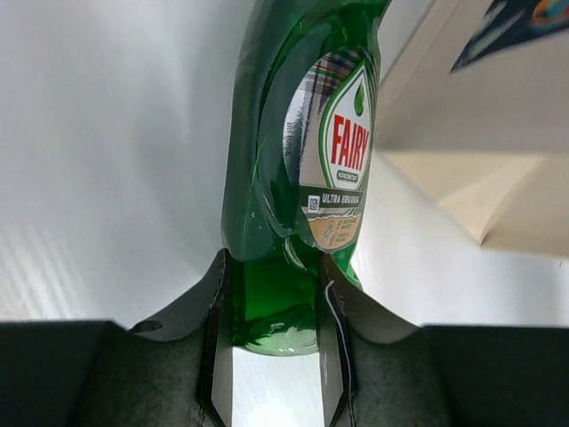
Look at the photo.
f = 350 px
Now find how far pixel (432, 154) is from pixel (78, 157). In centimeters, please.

about 17.8 cm

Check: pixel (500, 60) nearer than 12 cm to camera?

no

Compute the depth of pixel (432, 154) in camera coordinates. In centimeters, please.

about 19.6 cm

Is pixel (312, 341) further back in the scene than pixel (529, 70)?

no

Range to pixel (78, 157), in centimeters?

about 14.3 cm

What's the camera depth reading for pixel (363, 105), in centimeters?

about 13.0 cm

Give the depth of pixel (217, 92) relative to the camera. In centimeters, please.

about 16.2 cm

